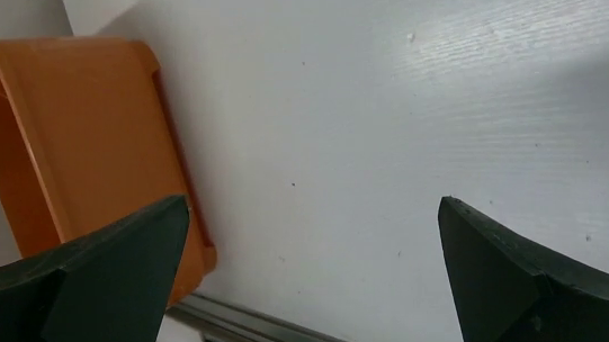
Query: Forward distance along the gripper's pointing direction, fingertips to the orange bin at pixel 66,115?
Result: 9.0 in
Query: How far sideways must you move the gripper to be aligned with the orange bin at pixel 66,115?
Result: 10.3 in to the left
